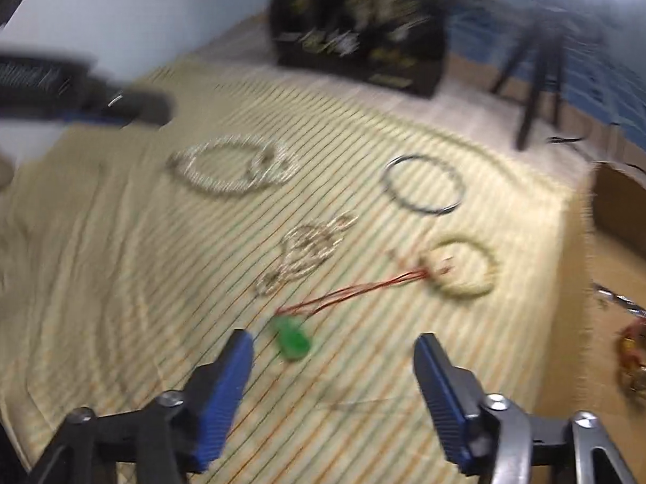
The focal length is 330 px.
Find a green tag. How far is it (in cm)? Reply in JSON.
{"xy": [294, 338], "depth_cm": 19.5}
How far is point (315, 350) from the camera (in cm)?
19.2
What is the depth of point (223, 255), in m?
0.232
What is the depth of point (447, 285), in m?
0.212
